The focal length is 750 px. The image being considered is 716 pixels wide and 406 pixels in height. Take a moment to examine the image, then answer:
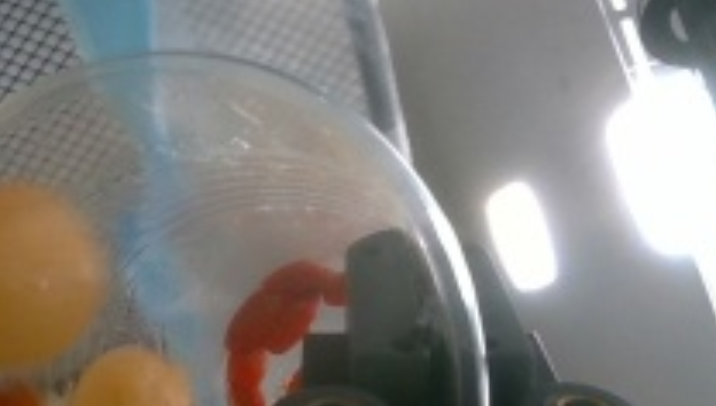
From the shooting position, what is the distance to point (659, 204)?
7.837 ft

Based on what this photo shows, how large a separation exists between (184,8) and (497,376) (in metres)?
0.123

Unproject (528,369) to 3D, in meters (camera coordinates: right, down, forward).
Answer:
(0.018, 0.018, 0.080)

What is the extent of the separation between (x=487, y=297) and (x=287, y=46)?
114 millimetres

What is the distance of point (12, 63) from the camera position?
0.633 ft

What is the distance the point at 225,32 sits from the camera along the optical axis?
0.178 m

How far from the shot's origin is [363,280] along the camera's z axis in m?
0.092

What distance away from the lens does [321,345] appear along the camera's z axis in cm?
8.7

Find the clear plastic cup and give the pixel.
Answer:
(142,345)

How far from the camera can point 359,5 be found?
19.0cm

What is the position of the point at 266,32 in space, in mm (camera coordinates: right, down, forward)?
(-22, -41, 183)

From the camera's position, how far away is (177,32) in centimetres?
16.9

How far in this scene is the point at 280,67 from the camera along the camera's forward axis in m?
0.187
